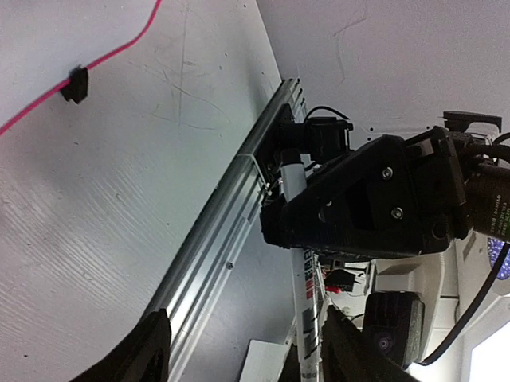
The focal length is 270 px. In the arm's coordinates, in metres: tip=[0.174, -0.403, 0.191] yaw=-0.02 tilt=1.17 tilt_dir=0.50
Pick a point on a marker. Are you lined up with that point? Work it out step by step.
Marker: pixel (307, 318)
Where the gripper would land, going straight down: (46, 252)
Offset right in the picture ≈ 0.022 m
Offset up in the picture ≈ -0.005 m
Picture right, in the arm's axes = (cos(yaw), sin(yaw)) = (cos(-0.02), sin(-0.02)) = (1.000, -0.020)
Picture up, in the arm's axes = (-sin(yaw), cos(yaw)) = (0.020, 1.000)
Move = offset right × picture right + offset up × picture up = 0.022 × (1.000, -0.020) + (-0.005) × (0.020, 1.000) = (0.022, -0.005) m
Goal = tip + move = (0.174, -0.403) + (0.022, -0.005) = (0.196, -0.408) m
Distance to move = √(0.022² + (-0.005)²) = 0.023 m
Lined up (within 0.02 m)? 0.023 ≥ 0.02, so no
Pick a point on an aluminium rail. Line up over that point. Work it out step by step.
Aluminium rail: pixel (232, 199)
Where the gripper would land, going straight down: (46, 252)
Offset right in the picture ≈ 0.272 m
Offset up in the picture ≈ 0.041 m
Picture right, in the arm's axes = (cos(yaw), sin(yaw)) = (cos(-0.02), sin(-0.02)) = (1.000, -0.020)
Picture up, in the arm's axes = (-sin(yaw), cos(yaw)) = (0.020, 1.000)
Move = offset right × picture right + offset up × picture up = 0.272 × (1.000, -0.020) + 0.041 × (0.020, 1.000) = (0.273, 0.036) m
Goal = tip + move = (0.174, -0.403) + (0.273, 0.036) = (0.447, -0.367) m
Distance to move = √(0.273² + 0.036²) = 0.275 m
Lined up already (within 0.02 m)? 0.275 ≥ 0.02, so no
